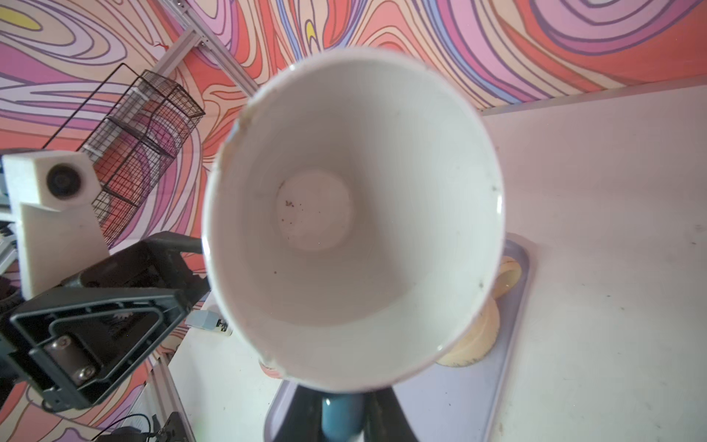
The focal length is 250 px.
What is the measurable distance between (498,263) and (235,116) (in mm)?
832

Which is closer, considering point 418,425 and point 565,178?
point 418,425

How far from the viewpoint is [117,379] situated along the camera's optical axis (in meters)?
0.14

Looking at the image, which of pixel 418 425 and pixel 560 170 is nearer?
pixel 418 425

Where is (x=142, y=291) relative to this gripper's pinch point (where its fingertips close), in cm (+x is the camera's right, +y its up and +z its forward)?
(-10.7, 1.4, 4.2)

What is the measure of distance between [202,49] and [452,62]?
63.6 centimetres

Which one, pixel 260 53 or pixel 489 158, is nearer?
pixel 489 158

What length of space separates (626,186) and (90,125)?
0.92m

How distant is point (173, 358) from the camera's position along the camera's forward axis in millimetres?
638

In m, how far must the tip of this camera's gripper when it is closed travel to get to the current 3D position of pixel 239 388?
0.47

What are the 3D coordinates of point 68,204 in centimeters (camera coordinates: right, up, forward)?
(-17.5, 1.0, 16.0)

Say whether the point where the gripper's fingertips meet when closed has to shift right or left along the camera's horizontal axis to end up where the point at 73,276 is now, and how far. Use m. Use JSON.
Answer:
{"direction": "left", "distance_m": 0.172}

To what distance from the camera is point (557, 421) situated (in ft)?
0.73

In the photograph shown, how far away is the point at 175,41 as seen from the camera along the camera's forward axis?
627 millimetres

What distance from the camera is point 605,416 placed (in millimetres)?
209

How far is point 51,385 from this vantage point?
0.14m

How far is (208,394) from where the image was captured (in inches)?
19.64

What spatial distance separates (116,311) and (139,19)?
0.74 m

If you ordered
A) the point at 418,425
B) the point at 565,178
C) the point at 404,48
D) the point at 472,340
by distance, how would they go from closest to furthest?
the point at 472,340, the point at 418,425, the point at 565,178, the point at 404,48

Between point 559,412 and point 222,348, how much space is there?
564 millimetres

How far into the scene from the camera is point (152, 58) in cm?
60.3

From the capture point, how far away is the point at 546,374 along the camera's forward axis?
0.24 metres

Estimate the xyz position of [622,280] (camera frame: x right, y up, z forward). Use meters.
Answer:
(0.278, -0.055, 0.242)

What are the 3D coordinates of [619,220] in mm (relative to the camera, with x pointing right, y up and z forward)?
(301, 0, 264)

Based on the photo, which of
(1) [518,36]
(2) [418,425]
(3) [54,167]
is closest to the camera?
(3) [54,167]

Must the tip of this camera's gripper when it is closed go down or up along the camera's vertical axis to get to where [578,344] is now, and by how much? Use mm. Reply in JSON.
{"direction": "down", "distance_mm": 61}

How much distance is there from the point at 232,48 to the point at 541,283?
83.0cm
